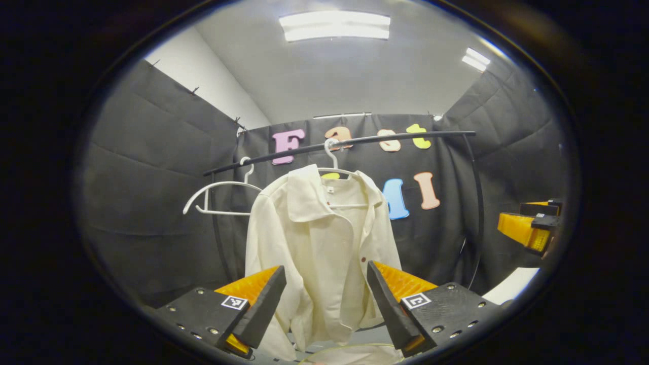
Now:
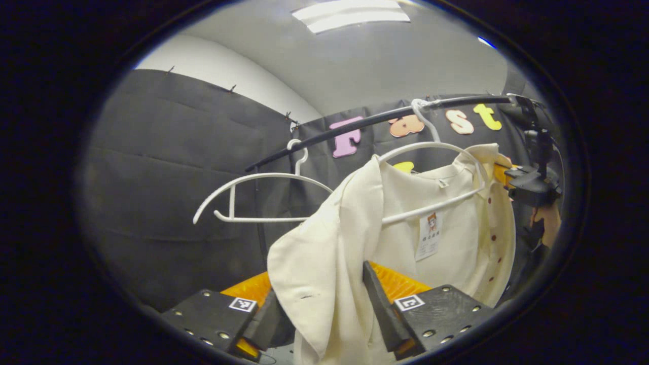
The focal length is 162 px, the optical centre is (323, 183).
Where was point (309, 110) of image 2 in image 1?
[257, 116]
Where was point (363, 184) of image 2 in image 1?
[281, 194]
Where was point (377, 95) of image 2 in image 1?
[323, 106]
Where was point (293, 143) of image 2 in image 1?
[245, 159]
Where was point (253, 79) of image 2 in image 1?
[214, 80]
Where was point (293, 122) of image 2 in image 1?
[240, 128]
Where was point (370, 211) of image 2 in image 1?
[284, 207]
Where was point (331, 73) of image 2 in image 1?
[286, 81]
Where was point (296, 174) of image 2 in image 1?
[245, 182]
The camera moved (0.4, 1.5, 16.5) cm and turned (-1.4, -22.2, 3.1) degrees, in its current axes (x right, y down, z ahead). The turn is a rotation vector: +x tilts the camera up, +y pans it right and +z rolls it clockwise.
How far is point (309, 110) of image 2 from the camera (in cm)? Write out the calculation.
Same point in image 1: (257, 116)
Lens distortion: too large to triangulate
Depth ≈ 229.9 cm
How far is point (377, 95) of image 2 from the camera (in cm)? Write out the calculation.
Same point in image 1: (323, 106)
Lens distortion: too large to triangulate
Depth ≈ 210.8 cm
